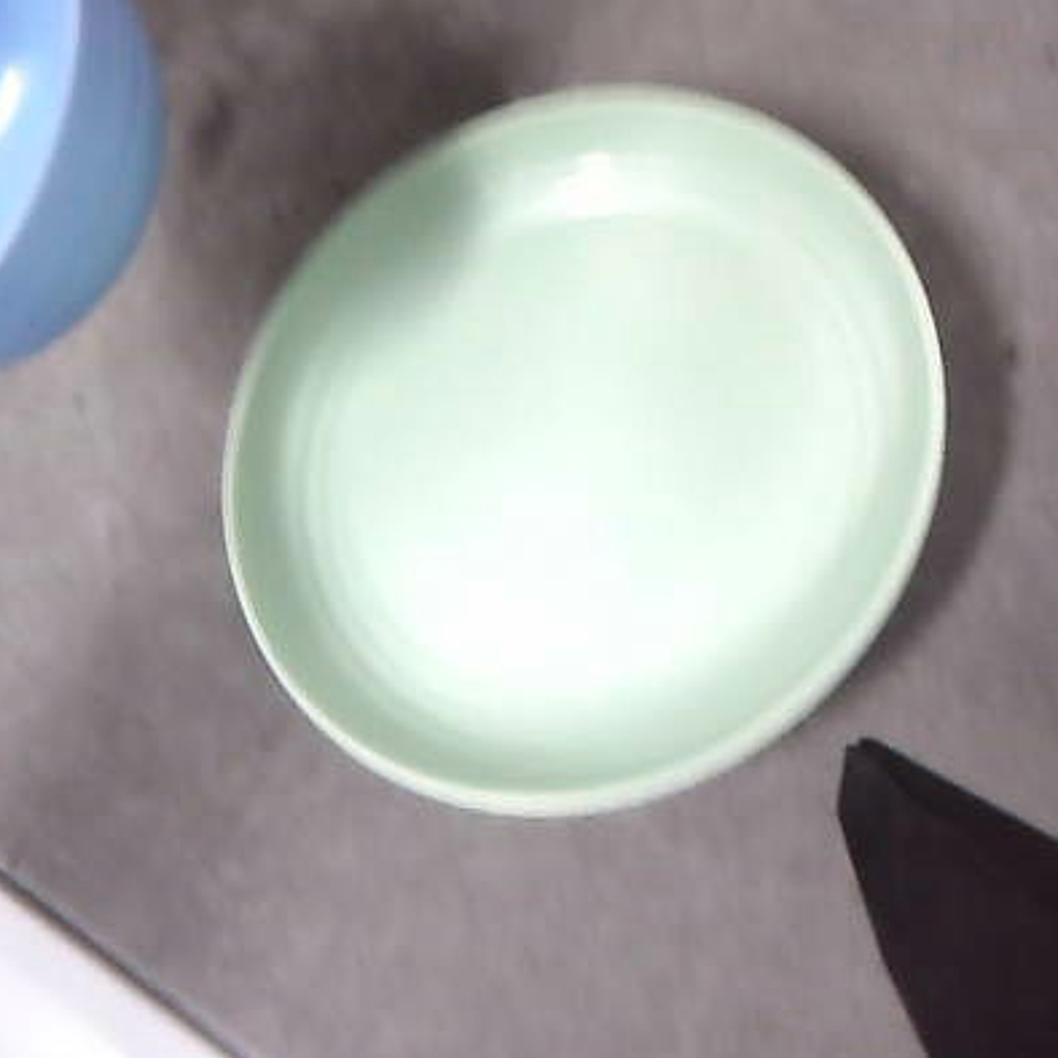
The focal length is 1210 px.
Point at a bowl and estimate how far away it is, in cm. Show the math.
Position in the image: (592, 406)
Edge pixels: (316, 722), (856, 183)
Span in pixels = √((856 − 316)² + (722 − 183)²) = 763 px
Actual span ≈ 19.4 cm
Depth = focal length × actual span / span in pixels = 1210 × 19.4 / 763 = 30.8 cm
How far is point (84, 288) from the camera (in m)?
0.286
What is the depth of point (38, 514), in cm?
43.0
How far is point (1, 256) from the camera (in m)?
0.258
